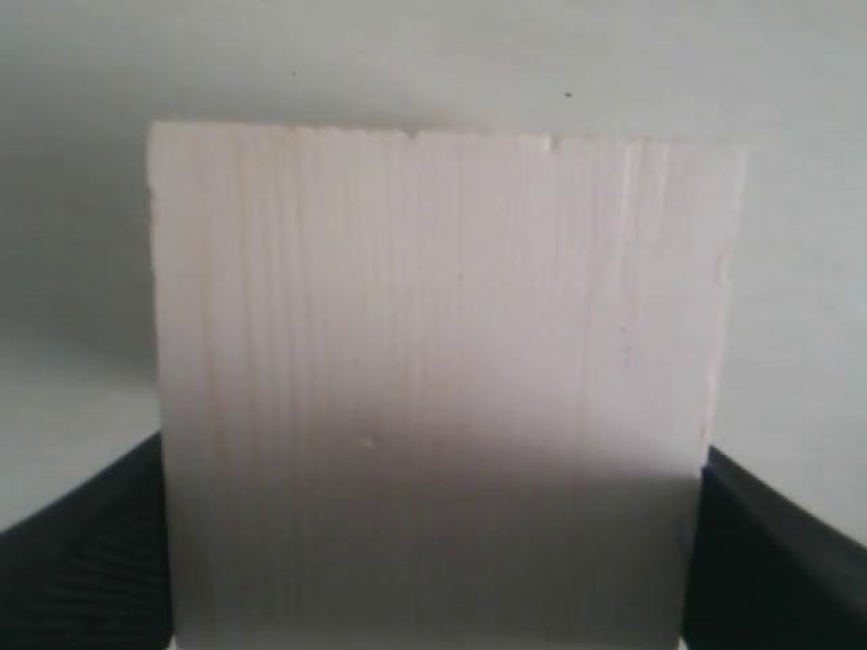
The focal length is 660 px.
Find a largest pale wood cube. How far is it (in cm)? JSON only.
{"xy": [440, 344], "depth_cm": 8.3}
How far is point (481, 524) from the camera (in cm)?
8.7
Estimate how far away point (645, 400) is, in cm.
8.5
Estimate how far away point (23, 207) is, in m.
0.185
